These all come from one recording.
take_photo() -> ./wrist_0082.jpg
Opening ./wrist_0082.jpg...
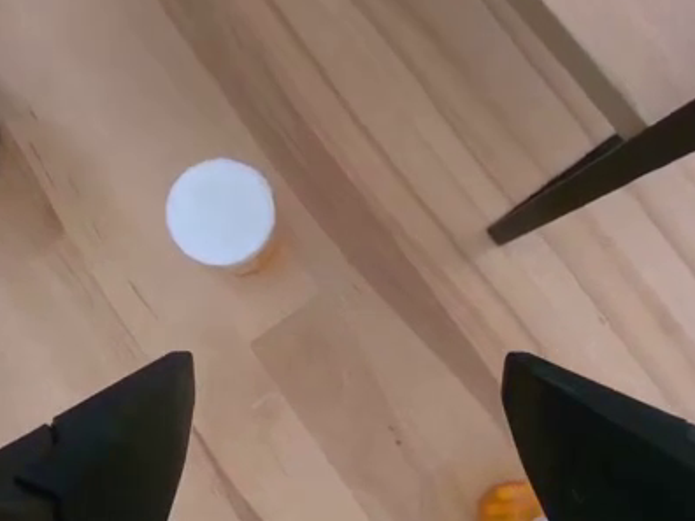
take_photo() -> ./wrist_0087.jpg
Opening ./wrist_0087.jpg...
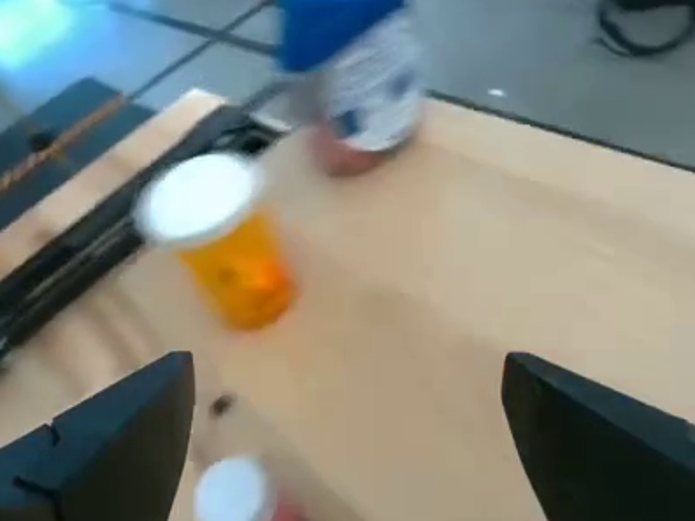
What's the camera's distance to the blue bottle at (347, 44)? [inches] 10.0 inches
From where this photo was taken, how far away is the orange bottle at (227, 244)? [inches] 8.8 inches
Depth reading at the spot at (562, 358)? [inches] 8.3 inches
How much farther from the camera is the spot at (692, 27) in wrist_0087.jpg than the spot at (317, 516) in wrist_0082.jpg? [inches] 62.0 inches
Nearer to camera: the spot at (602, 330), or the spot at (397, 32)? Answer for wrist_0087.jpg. the spot at (602, 330)
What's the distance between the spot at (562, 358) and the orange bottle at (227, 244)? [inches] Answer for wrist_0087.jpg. 5.2 inches
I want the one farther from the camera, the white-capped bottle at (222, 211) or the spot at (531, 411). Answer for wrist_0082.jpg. the white-capped bottle at (222, 211)
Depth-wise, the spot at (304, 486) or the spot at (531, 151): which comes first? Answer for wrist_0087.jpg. the spot at (531, 151)
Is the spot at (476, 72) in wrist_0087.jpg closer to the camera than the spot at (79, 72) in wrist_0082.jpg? no
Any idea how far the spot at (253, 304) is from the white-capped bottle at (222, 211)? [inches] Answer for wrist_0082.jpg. 3.0 inches
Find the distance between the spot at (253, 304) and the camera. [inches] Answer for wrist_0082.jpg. 11.6 inches
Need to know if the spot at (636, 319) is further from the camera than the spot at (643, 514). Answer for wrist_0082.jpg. yes
